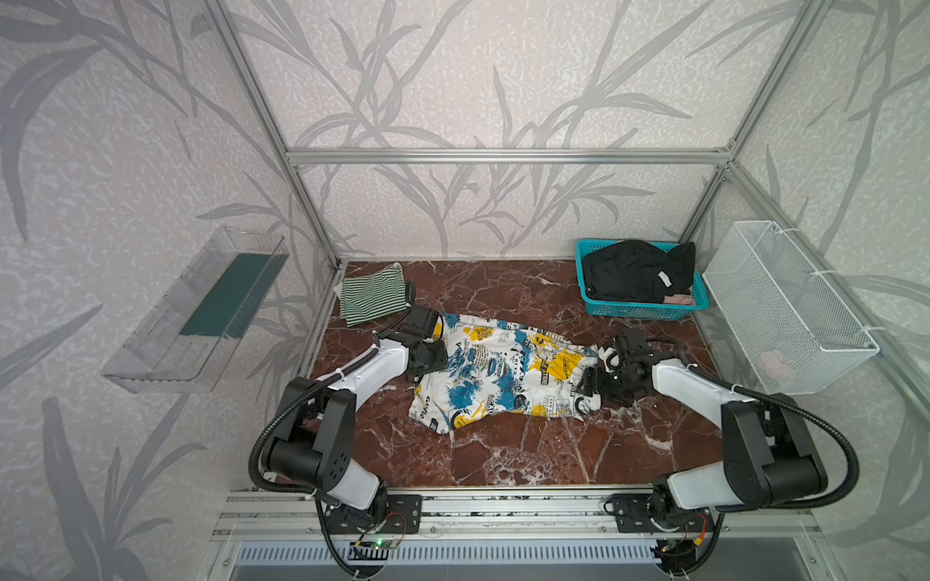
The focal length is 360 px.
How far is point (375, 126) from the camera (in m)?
0.925
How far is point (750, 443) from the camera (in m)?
0.446
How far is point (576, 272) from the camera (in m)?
1.067
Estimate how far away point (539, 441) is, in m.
0.853
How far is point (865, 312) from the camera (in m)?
0.634
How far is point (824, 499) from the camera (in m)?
0.435
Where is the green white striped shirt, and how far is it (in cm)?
(364, 298), 110.3 cm
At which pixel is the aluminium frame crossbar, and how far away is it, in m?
(295, 156), 0.957 m
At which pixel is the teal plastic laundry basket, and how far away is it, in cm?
(678, 307), 103.0 cm
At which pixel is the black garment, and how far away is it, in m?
(636, 271), 1.066 m
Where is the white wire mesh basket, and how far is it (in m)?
(799, 335), 0.635 m
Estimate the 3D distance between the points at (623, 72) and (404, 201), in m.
0.679
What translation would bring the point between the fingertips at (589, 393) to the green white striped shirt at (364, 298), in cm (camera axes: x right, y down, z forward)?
-64.1, -24.1, 19.3
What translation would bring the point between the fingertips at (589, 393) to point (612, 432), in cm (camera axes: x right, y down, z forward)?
4.2, 8.1, -4.2
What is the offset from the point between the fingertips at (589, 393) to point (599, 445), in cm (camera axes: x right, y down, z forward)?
0.7, 10.6, -5.9
